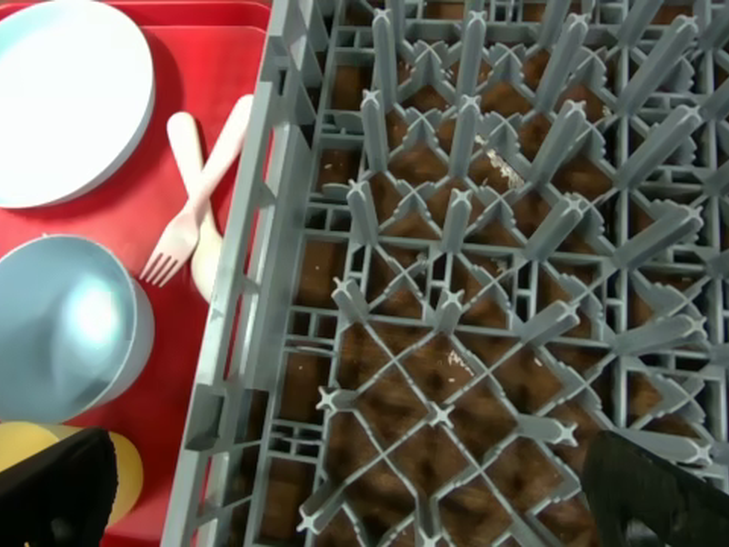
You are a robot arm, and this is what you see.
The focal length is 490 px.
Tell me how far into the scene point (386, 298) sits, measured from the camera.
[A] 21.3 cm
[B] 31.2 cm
B
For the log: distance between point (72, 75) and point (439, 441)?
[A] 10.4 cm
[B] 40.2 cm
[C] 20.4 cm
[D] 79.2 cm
B
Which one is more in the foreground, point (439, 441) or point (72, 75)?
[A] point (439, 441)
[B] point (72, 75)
A
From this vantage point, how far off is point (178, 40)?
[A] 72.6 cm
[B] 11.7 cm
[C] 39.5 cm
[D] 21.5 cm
C
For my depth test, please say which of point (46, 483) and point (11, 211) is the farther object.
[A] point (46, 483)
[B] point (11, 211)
B
